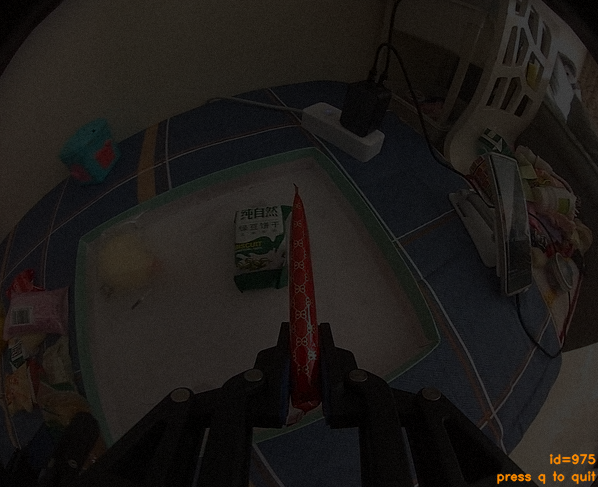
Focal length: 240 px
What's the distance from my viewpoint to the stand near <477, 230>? Estimated at 237 mm.
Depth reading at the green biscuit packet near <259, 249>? Maybe 182 mm.
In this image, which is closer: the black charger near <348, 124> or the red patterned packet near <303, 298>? Should be the red patterned packet.
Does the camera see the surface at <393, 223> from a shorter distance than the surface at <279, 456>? no
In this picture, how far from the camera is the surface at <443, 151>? Around 334 mm.
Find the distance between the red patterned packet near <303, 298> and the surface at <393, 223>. ~175 mm
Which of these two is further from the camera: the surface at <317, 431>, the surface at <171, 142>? That would be the surface at <171, 142>.
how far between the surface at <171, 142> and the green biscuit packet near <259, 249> Best guess: 254 mm.
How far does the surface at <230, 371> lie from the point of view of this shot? About 157 mm from the camera.
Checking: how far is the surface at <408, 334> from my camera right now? Maybe 176 mm.
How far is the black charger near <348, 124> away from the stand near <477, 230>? Around 208 mm, point to point.
